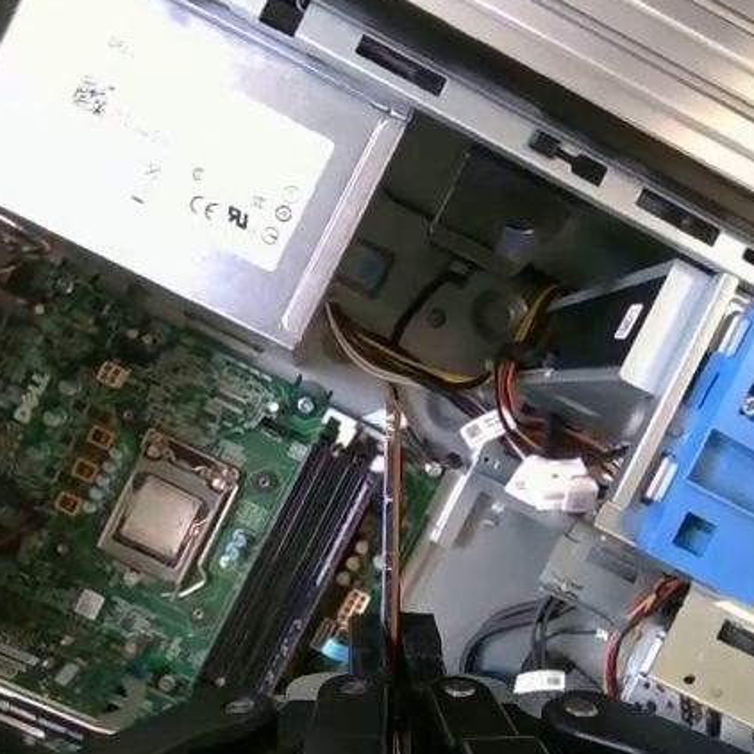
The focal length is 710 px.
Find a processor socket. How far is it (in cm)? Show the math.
Location: (174, 504)
Endpoints: (140, 570), (196, 451)
Span in pixels = sqrt((196 - 140)^2 + (570 - 451)^2) = 132 px
True span: about 6.6 cm
Distance from the camera = focal length * true span / span in pixels = 710 * 6.6 / 132 = 35.5 cm
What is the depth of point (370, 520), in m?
0.351
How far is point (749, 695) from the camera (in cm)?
22.1
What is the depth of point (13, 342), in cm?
34.6
